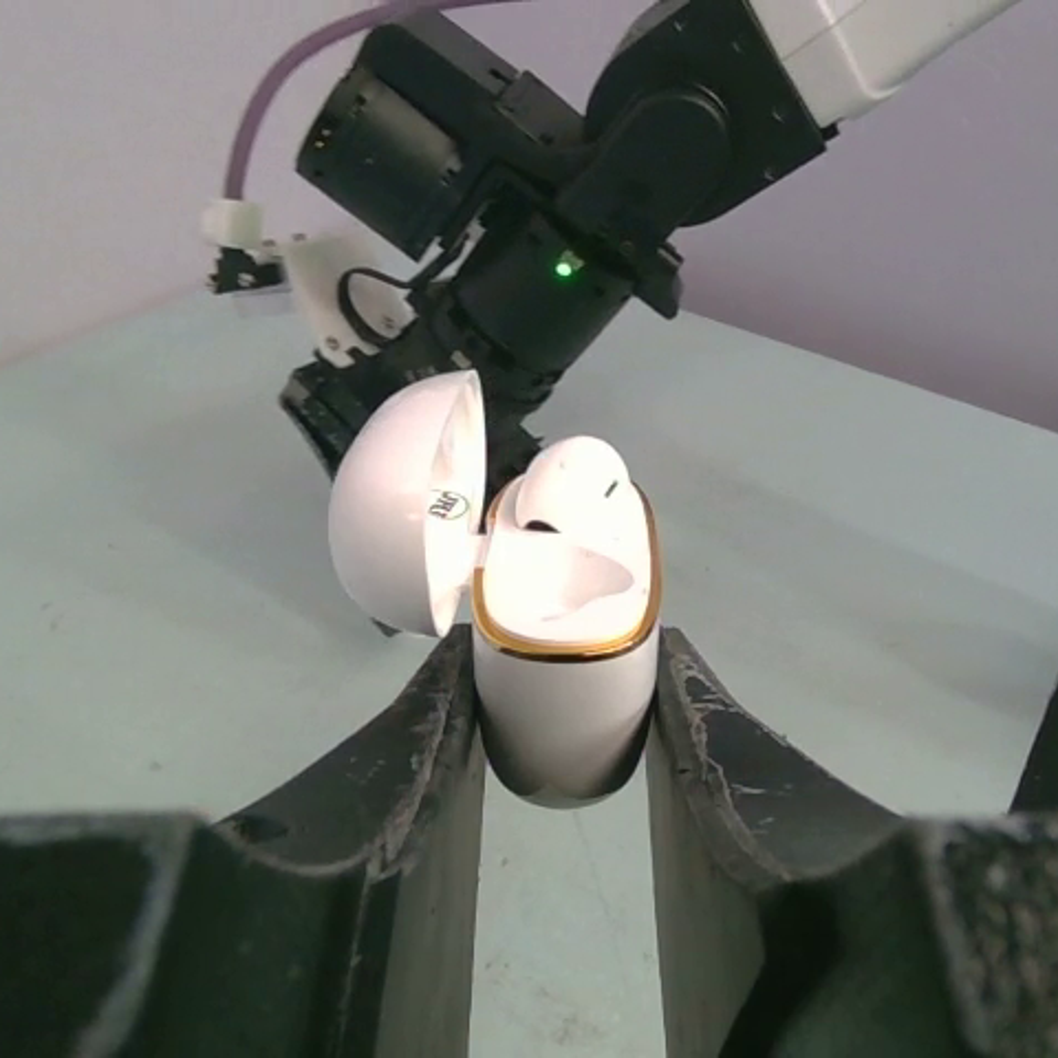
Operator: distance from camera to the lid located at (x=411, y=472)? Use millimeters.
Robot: That's 108 mm.
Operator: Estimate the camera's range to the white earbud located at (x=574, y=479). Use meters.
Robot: It's about 0.129 m away.
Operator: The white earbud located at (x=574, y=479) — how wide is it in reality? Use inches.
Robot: Roughly 0.6 in.
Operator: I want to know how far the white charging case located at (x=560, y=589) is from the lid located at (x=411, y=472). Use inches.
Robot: They're about 0.9 in apart.
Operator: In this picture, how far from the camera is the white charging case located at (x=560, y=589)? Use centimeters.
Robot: The white charging case located at (x=560, y=589) sits about 11.2 cm away.
